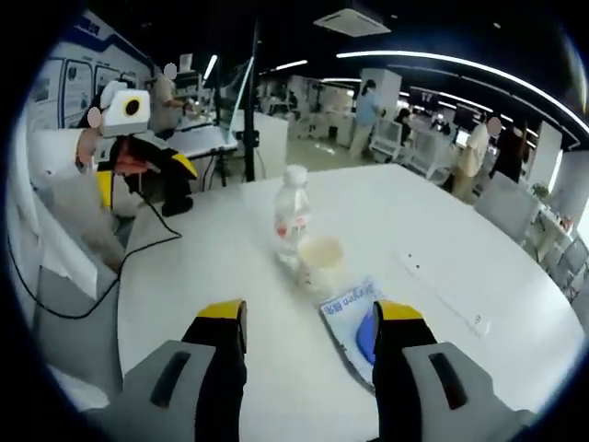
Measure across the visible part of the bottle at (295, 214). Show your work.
Real size ≈ 5.4 cm
Edges: (275, 214), (309, 215)
Apparent size = √((309 − 275)² + (215 − 214)²) = 34 px
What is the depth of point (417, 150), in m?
2.66
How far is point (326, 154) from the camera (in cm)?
350.1
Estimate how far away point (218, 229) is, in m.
0.42
